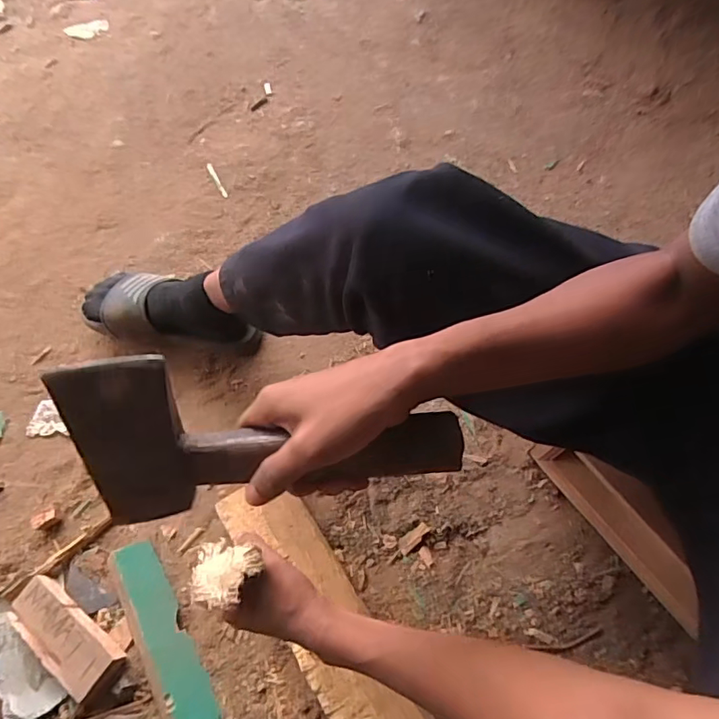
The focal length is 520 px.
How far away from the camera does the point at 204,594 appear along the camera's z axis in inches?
17.26

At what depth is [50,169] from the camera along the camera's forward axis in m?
0.952

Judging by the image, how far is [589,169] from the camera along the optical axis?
2.851 ft

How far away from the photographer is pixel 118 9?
3.602ft

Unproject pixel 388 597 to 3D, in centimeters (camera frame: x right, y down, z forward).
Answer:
(3.7, 29.8, 65.2)

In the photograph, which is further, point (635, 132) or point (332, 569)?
point (635, 132)

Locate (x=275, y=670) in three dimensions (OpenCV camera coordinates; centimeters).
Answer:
(-10.3, 38.0, 63.7)

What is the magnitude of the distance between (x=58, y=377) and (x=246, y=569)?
0.231m

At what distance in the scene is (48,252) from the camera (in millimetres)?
886

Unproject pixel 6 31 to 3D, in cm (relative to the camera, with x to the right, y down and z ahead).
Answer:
(-75.4, -70.1, 111.3)

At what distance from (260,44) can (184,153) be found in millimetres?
290

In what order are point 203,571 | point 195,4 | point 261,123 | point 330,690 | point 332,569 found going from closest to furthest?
point 203,571
point 330,690
point 332,569
point 261,123
point 195,4

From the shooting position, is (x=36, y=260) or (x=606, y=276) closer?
(x=606, y=276)

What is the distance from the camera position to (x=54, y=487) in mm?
735

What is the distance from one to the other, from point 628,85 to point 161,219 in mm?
855

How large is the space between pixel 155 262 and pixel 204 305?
0.566 feet

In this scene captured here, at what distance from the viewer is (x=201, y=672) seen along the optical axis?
63.4 cm

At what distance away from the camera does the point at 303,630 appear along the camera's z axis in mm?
445

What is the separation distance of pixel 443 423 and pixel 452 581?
0.398 meters

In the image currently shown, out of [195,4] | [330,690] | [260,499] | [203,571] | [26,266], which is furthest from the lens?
[195,4]

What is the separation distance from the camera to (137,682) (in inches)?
24.91

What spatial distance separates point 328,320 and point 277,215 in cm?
38.8

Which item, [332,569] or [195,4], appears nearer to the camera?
[332,569]
